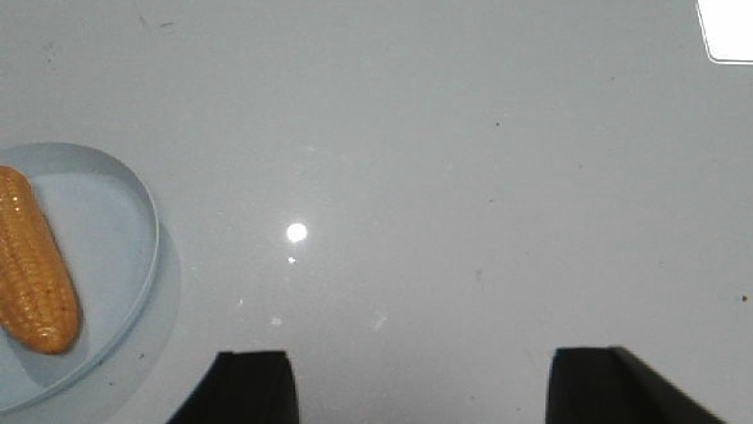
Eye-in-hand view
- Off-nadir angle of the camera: 33°
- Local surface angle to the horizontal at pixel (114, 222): 1°
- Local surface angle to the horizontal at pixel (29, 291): 14°
